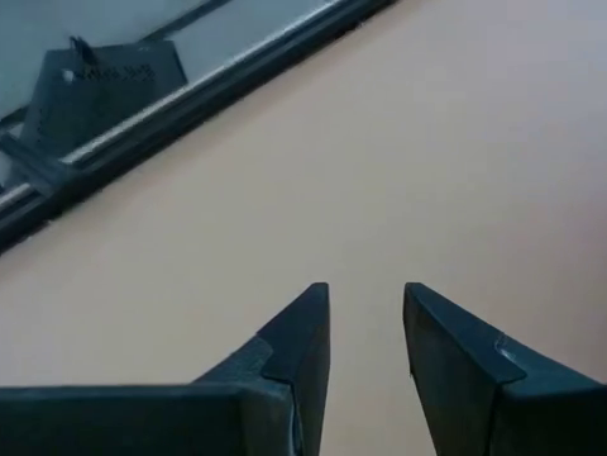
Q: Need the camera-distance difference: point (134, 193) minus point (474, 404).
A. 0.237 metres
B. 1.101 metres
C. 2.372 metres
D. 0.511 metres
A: A
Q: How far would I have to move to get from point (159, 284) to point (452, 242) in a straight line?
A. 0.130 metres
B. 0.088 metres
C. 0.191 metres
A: C
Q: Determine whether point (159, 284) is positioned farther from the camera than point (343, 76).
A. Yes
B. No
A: B
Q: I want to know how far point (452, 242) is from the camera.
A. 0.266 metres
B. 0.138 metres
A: A
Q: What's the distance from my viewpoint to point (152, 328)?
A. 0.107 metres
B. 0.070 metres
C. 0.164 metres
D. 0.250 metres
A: D
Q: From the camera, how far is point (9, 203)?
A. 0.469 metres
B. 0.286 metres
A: B
